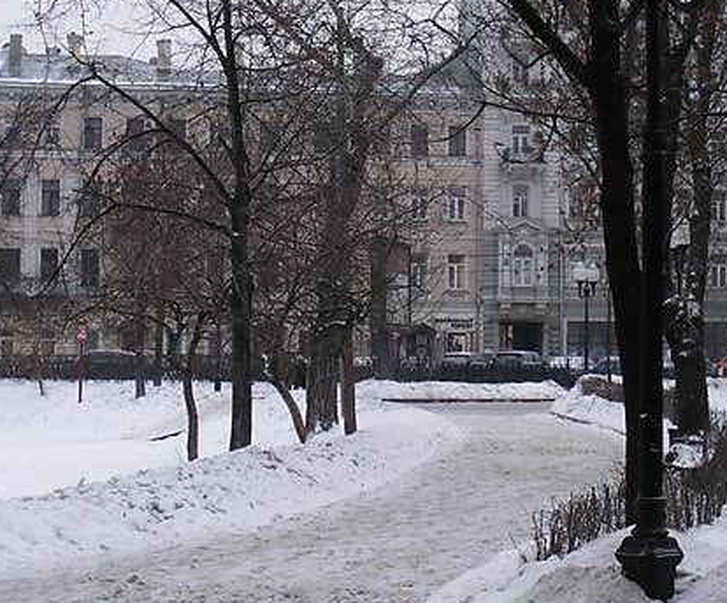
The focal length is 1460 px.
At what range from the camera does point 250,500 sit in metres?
18.7

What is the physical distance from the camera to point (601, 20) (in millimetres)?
8841

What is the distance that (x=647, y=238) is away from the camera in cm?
815

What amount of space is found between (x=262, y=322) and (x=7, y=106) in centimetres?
3840

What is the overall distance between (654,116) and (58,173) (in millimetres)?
66575

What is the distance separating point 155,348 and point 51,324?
37.5 feet

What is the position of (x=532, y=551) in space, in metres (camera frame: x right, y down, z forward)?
(1.28, 1.88, 10.97)

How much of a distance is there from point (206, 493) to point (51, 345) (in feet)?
139

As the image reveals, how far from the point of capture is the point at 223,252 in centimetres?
2643

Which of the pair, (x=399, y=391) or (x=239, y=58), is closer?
(x=239, y=58)

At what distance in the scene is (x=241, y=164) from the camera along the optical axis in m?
22.1

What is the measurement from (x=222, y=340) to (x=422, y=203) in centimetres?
2310

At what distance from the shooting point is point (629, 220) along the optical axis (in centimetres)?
948

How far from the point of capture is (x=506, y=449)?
2945 centimetres

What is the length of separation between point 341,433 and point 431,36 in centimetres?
1068

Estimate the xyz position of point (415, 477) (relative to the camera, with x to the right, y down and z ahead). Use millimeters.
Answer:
(843, 2856, 23652)

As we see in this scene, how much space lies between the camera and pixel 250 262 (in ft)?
74.4

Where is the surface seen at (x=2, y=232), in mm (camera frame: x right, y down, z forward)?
(-18007, -3414, 73102)

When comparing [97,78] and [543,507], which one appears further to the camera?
[97,78]

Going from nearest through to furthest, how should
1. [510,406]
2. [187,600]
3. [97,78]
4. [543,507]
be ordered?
[187,600] → [543,507] → [97,78] → [510,406]

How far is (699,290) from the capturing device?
19.1 metres

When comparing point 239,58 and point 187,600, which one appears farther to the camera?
point 239,58

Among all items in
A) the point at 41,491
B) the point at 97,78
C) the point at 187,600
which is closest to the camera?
the point at 187,600
